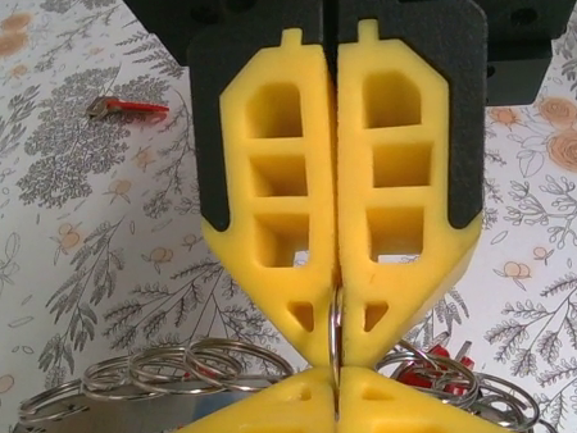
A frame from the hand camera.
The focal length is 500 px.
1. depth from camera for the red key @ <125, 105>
About 0.384 m
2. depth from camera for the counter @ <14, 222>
About 0.335 m
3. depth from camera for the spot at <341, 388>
About 0.080 m
